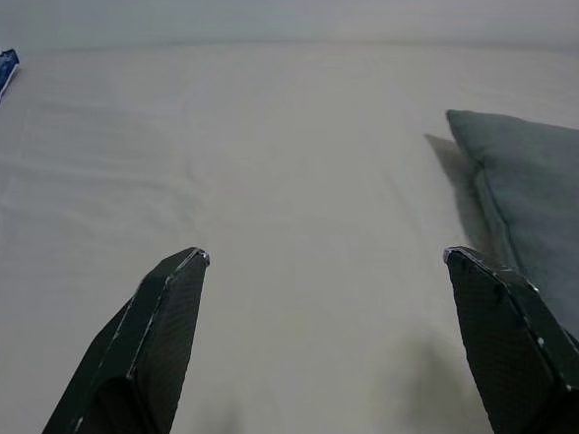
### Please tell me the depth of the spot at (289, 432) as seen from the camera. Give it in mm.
313 millimeters

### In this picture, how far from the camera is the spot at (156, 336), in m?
0.074 meters

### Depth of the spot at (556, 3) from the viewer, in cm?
89.8 centimeters

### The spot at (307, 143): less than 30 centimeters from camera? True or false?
false

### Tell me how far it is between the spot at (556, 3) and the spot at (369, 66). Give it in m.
0.485 meters

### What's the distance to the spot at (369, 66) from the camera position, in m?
0.818 meters

